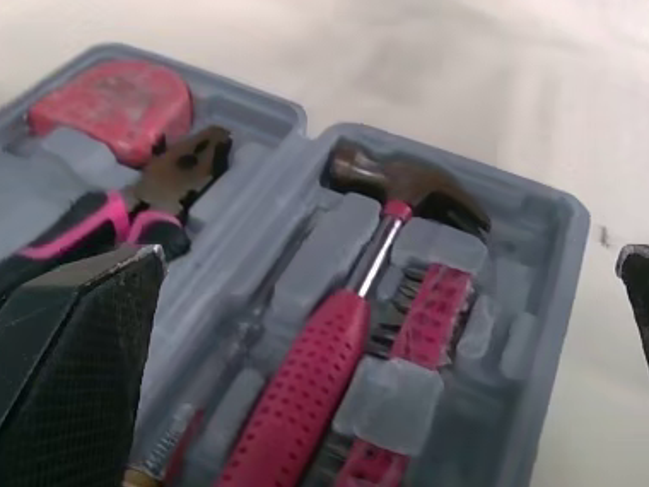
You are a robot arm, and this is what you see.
What's the z-distance of the spot at (391, 152) from the camera (mm)? 297 mm
What's the z-distance of the spot at (451, 267) from the camera (mm)? 254 mm
What's the z-distance of the spot at (192, 217) from the camera (mm)? 263 mm
What's the z-distance of the spot at (542, 140) from the camera (mm)? 346 mm
What's the z-distance of the spot at (188, 246) from the camera (mm)? 253 mm
What's the z-distance of the spot at (627, 36) from the camera (mm)? 436 mm
Estimate depth: the spot at (234, 383). [mm] 222 mm
